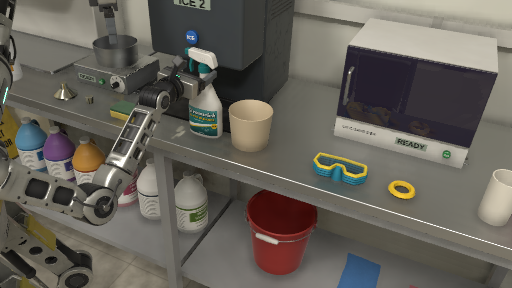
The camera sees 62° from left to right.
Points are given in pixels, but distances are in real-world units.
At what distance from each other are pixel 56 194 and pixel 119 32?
1.238m

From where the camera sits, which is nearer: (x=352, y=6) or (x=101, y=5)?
(x=101, y=5)

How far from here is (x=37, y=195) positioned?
2.673 ft

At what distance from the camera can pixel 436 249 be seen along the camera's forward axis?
5.918 feet

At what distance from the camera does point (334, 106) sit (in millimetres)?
1503

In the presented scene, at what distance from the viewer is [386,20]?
1.401 m

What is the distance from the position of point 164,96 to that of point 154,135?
0.301 metres

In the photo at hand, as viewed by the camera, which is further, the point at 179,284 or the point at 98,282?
the point at 98,282

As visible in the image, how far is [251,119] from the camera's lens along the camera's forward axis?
1.314m

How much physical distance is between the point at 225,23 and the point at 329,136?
47.2 cm

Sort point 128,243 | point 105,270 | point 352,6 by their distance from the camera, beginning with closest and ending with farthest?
point 352,6, point 128,243, point 105,270

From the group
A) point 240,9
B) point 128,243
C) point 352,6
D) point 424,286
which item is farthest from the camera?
point 128,243

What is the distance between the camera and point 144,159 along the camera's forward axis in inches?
92.01

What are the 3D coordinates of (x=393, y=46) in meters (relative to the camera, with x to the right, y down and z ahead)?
(0.382, -0.271, 1.174)

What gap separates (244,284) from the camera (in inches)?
65.86

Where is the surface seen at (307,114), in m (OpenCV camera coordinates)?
(0.176, -0.101, 1.447)

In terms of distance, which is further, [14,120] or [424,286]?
[14,120]

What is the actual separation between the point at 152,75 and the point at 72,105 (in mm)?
315

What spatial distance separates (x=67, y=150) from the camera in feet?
6.771

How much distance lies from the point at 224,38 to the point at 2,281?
33.43 inches

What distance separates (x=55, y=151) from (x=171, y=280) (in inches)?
34.37

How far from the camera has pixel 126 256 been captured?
2.022 m

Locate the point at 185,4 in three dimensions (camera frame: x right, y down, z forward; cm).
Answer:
(-19.9, -39.5, 119.5)
